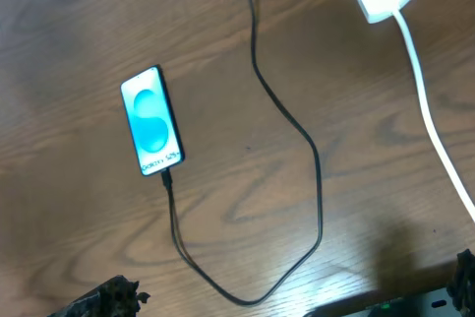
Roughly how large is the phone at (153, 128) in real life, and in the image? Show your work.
Real size ~ 15.3 cm
Edges: (138, 74), (164, 168)
Size in the image = sqrt((164 - 138)**2 + (168 - 74)**2) = 98 px
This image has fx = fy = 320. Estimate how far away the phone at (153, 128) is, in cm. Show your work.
Depth = focal length * real size / size in the image = 320 * 15.3 / 98 = 50.0 cm
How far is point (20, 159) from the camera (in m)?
0.561
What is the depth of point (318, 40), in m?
0.425
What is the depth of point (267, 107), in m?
0.438
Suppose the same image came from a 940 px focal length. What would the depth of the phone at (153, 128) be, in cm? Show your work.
Depth = focal length * real size / size in the image = 940 * 15.3 / 98 = 146.8 cm
